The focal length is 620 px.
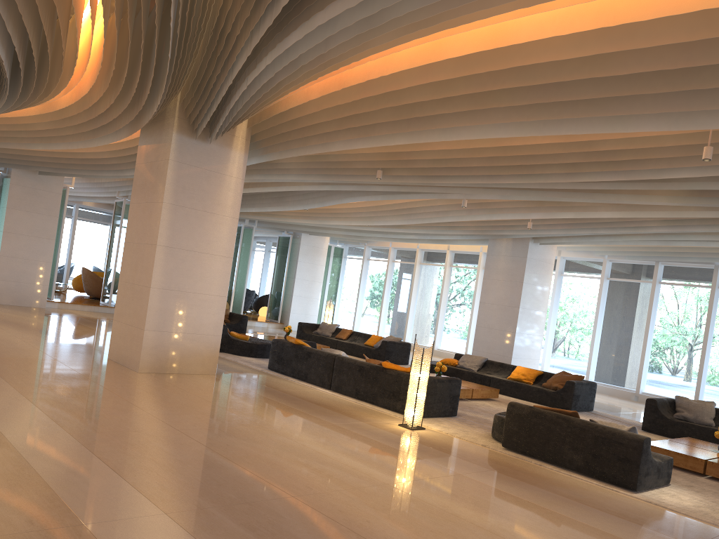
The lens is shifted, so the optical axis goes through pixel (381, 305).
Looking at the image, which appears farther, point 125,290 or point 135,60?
point 125,290

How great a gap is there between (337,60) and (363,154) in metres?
3.86

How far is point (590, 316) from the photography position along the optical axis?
16809 mm

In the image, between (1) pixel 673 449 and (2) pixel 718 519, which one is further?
(1) pixel 673 449

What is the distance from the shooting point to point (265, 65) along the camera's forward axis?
223 inches

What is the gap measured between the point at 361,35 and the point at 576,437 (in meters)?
4.62

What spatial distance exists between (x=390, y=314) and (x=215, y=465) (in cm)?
1737

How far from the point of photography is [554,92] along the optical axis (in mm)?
5909

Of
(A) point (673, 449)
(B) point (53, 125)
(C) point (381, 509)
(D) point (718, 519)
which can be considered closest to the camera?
(C) point (381, 509)

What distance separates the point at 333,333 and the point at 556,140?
10996 millimetres

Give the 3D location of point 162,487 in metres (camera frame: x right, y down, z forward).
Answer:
(-1.57, 1.31, 4.47)

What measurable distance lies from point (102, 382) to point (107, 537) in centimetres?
483

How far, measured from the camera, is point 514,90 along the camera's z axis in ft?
20.3

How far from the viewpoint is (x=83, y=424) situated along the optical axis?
5.81m

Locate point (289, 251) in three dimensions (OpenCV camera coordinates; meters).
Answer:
(-3.28, -1.93, 22.37)

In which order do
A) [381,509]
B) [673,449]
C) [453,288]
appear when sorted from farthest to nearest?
[453,288]
[673,449]
[381,509]

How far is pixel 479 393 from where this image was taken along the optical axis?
11.3 m

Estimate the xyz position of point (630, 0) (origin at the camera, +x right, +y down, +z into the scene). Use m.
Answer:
(1.89, -2.32, 4.73)

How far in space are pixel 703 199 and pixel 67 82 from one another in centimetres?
898

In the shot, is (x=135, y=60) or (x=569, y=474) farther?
(x=135, y=60)

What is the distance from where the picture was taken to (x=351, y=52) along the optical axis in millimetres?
5994

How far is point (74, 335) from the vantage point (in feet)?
39.7
